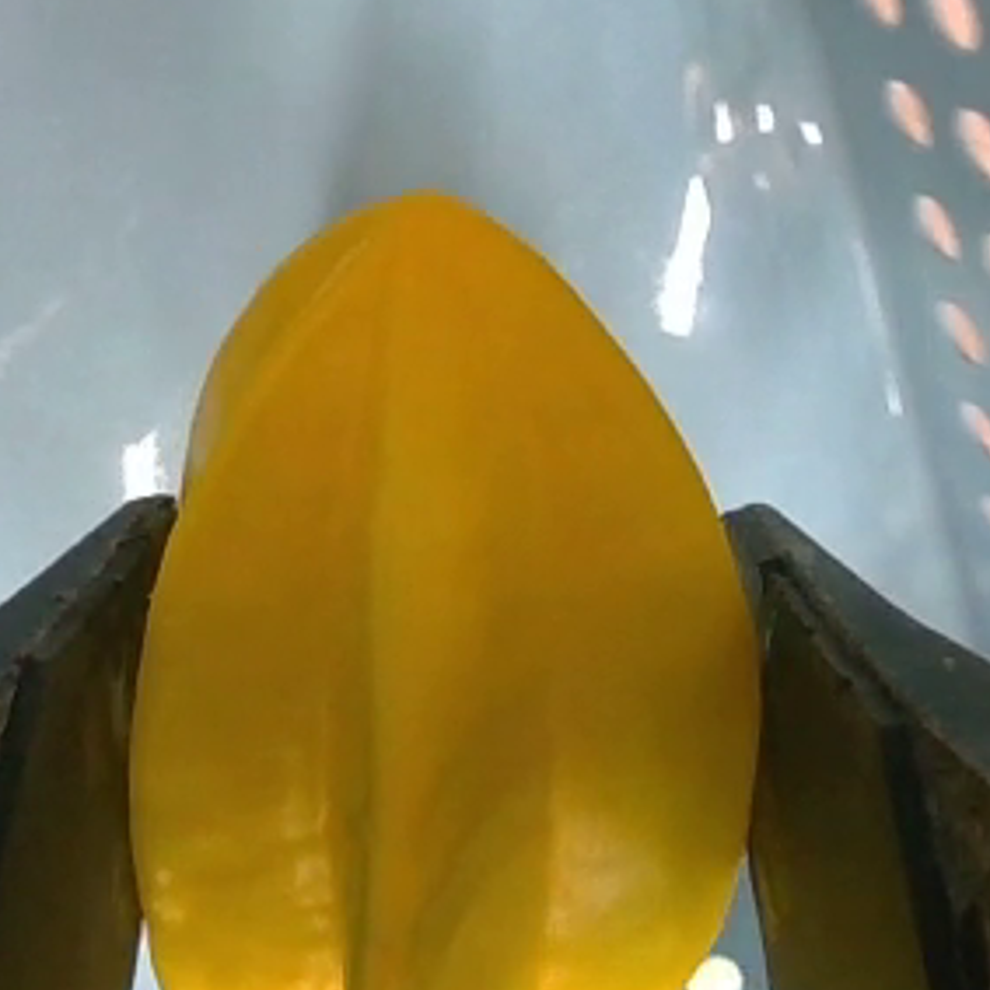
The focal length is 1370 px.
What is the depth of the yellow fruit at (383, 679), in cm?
11.6
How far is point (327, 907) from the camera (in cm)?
11.2
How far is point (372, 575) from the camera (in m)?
0.105
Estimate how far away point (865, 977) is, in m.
0.095
